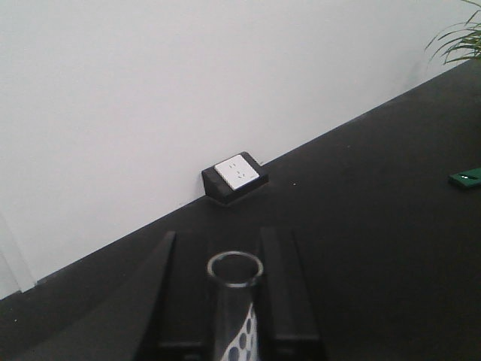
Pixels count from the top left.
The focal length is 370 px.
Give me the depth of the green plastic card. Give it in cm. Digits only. 80
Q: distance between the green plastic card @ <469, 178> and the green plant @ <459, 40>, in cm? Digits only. 98
